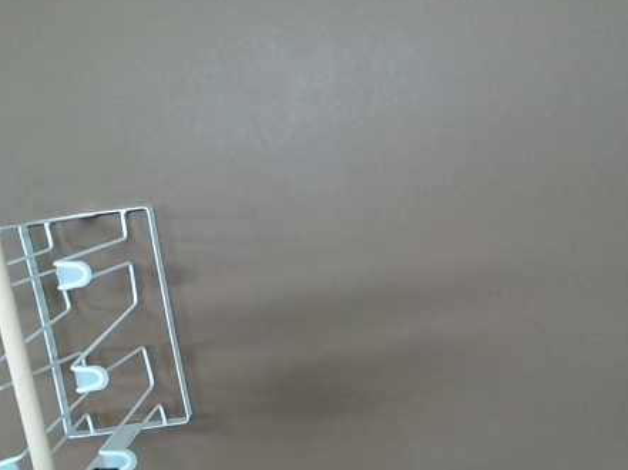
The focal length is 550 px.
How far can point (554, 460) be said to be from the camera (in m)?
0.572

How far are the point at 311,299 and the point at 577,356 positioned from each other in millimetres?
282

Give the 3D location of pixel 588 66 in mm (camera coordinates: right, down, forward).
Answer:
(259, -159, 524)

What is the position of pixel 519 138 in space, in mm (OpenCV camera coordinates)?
(197, -92, 533)

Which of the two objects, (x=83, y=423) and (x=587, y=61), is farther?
(x=83, y=423)

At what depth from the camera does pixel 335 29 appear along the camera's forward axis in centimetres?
52.5

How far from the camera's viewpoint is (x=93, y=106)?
0.537 m

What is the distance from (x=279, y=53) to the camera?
1.735 feet

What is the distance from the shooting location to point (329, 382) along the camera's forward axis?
0.566 m

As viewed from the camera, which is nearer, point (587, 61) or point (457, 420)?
point (587, 61)

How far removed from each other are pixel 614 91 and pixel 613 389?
0.301 m

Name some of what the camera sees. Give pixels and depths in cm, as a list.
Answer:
- wooden dowel (16, 363): 39.2 cm

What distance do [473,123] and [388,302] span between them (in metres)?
0.193

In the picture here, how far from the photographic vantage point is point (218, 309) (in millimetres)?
559

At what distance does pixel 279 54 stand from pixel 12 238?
1.048 feet

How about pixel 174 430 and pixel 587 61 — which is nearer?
pixel 587 61

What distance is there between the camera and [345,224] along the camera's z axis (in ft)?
1.792

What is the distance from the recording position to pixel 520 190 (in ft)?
1.768
